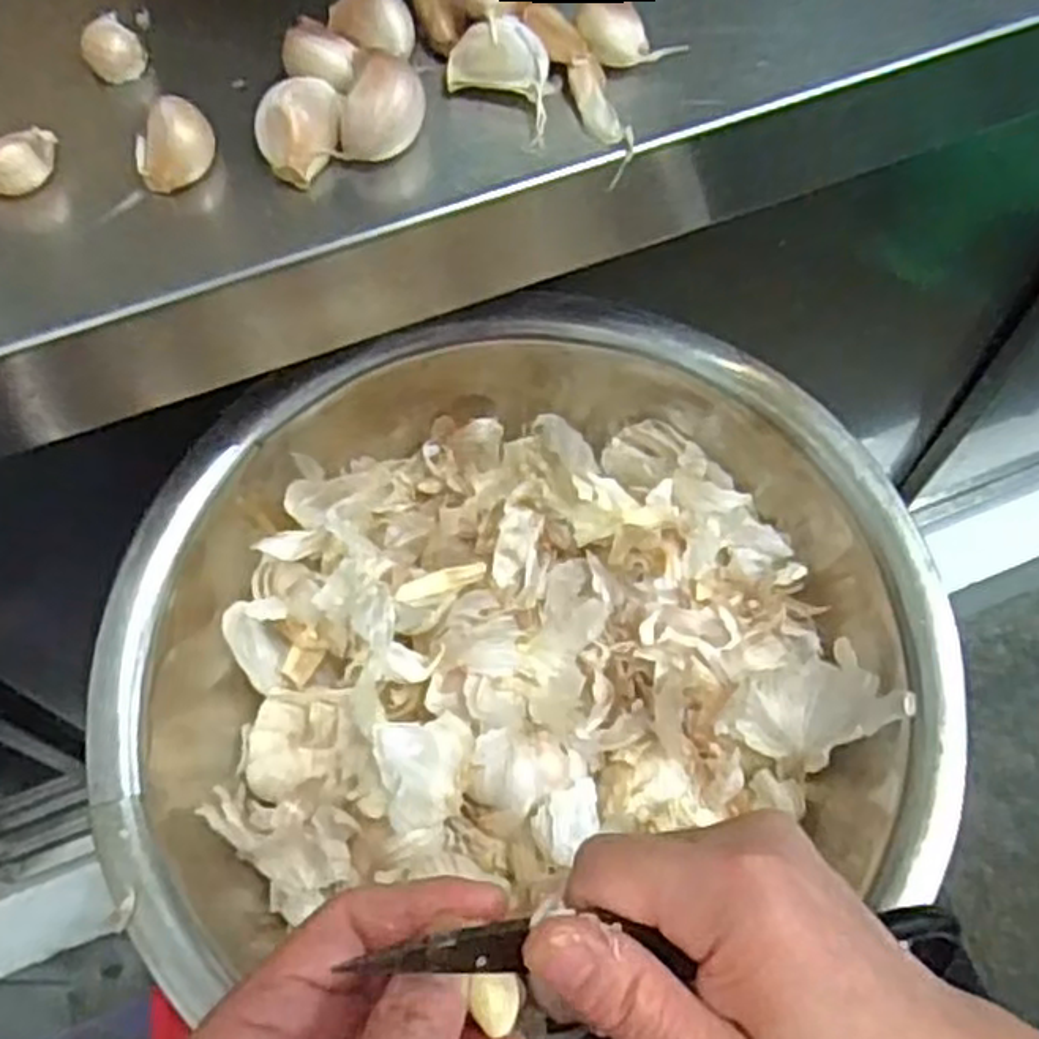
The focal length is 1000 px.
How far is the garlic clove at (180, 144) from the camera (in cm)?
30.1
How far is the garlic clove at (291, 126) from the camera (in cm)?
30.4
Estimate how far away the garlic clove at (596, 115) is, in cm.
31.3
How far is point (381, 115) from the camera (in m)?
0.293
